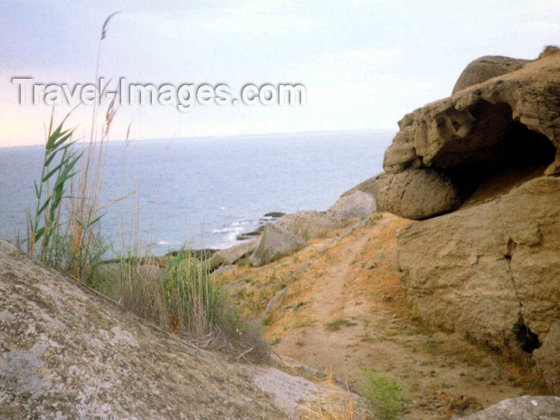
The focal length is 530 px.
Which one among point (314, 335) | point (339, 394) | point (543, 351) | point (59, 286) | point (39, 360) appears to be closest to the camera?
point (39, 360)

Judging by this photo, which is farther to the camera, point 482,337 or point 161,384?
point 482,337

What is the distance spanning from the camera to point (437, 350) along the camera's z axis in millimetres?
7690

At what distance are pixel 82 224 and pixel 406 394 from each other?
14.0 feet

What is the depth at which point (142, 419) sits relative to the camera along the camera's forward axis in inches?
129

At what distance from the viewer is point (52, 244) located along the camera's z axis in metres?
4.79

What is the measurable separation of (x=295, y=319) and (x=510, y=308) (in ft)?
14.1

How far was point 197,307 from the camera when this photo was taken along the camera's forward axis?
5216mm

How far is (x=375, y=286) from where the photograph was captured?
1040 cm

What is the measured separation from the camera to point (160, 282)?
5.32m

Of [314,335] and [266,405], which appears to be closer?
[266,405]

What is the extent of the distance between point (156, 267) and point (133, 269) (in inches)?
14.9

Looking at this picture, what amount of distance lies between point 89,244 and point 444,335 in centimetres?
552

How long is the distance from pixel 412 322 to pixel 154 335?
5.31 m

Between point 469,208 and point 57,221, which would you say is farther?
point 469,208

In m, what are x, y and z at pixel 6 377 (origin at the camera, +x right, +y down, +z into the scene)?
(-1.59, 0.97, 3.05)

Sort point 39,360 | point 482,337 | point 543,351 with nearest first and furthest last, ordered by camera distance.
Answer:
point 39,360
point 543,351
point 482,337

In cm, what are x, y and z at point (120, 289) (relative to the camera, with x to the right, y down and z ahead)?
(-152, 76, 502)

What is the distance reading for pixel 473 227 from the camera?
7.53m

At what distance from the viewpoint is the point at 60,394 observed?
3.12 m

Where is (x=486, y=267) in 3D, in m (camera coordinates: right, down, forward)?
(2.86, 0.80, 7.33)

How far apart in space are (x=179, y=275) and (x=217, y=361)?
3.76 feet

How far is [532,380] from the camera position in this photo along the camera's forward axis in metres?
6.67
